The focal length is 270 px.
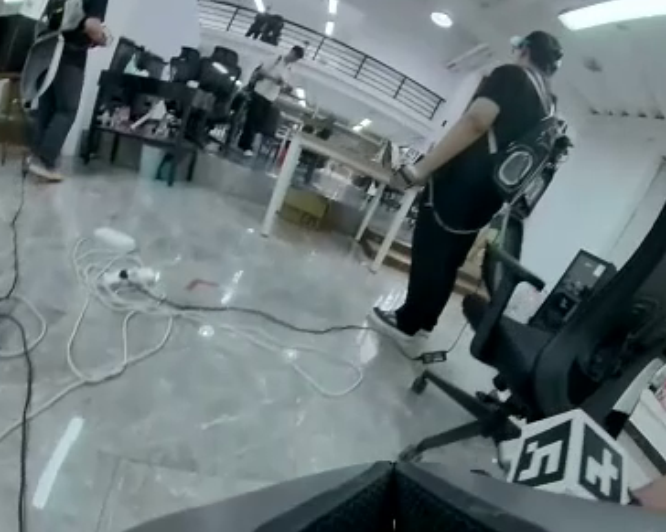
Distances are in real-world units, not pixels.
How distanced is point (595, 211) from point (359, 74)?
7455 mm

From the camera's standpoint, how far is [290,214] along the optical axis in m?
2.82

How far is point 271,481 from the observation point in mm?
517

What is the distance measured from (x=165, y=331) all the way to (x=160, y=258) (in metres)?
0.57

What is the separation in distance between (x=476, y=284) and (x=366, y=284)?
2.02 meters

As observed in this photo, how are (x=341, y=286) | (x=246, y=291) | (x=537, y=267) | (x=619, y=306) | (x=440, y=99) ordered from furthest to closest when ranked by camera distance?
(x=440, y=99) → (x=537, y=267) → (x=341, y=286) → (x=246, y=291) → (x=619, y=306)

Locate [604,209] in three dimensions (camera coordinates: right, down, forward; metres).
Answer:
(3.032, -0.851, 2.311)

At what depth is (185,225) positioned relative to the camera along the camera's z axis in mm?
1784

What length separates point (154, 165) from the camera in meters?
2.52

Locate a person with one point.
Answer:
(476,172)

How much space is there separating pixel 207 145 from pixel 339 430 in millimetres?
3468

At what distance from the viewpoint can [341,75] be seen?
753.2cm

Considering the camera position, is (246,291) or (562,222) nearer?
(246,291)

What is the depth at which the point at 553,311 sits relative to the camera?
1.98 metres

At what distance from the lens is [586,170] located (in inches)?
104.74

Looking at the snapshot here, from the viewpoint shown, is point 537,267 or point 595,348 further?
point 537,267

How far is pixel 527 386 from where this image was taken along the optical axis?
19.85 inches

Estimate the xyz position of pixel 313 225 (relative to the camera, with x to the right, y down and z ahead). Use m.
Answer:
(-0.195, -0.407, 2.868)
